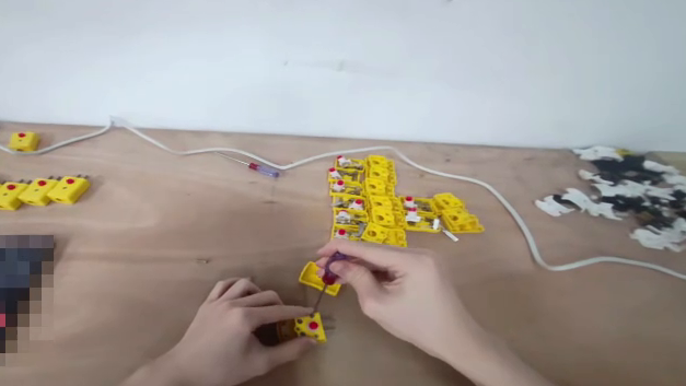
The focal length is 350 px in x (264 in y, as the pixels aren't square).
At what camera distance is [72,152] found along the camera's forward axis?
50.3 centimetres

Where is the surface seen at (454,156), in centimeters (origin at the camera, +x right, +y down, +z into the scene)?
(19.1, -8.8, 67.0)

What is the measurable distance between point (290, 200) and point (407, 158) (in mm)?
244

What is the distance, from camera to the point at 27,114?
0.512 metres

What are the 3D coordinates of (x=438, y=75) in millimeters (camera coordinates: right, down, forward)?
(139, -237, 554)

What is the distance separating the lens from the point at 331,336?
38.5 cm

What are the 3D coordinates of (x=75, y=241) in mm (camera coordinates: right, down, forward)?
(-347, 85, 397)

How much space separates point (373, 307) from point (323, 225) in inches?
8.33

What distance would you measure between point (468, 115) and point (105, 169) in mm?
621

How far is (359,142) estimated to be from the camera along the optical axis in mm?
632

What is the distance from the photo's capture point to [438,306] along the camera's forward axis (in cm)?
27.8

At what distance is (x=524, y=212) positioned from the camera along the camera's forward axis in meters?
0.587

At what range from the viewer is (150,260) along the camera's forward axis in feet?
1.320

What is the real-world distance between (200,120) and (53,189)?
27.1cm

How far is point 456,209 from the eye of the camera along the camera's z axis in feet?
1.786

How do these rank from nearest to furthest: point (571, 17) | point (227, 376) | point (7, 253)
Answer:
point (227, 376) → point (7, 253) → point (571, 17)

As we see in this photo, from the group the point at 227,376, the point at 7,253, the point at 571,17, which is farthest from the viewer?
the point at 571,17

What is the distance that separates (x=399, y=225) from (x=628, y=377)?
0.942ft

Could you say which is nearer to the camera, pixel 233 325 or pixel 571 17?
pixel 233 325

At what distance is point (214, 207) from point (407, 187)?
30.0cm

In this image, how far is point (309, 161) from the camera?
1.882 feet

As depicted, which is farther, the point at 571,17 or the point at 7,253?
the point at 571,17

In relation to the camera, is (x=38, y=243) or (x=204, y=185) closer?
(x=38, y=243)
